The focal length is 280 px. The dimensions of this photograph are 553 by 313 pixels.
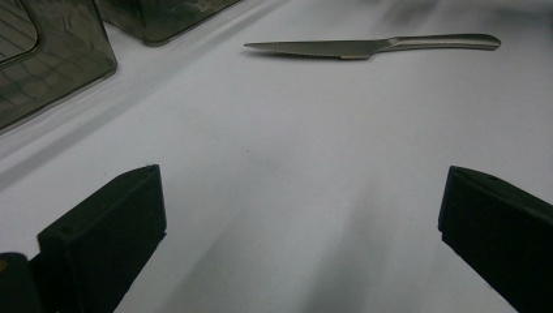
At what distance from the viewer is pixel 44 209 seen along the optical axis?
122mm

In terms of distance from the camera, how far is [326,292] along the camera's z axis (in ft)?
0.38

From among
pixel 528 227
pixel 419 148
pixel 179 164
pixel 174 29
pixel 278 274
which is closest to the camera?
pixel 528 227

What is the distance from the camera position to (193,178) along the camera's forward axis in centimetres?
14.0

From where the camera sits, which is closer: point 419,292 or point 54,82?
point 419,292

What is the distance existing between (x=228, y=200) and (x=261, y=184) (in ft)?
0.06

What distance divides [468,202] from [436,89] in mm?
162

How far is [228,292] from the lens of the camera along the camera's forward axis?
11.1cm

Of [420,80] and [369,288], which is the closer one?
[369,288]

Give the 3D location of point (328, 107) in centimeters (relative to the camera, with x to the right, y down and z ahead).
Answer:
(3.3, -3.1, 18.2)

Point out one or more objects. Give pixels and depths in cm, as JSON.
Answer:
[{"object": "knife", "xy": [365, 46], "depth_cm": 22.4}]

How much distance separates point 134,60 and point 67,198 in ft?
0.34

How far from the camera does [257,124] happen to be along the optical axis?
166mm

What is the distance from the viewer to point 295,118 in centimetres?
17.3

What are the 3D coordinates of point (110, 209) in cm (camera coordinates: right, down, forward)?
(-3.6, 1.1, 6.1)

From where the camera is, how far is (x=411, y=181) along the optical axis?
0.503 ft

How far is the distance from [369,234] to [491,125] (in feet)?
0.42

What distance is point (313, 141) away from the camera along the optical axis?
16.3 cm
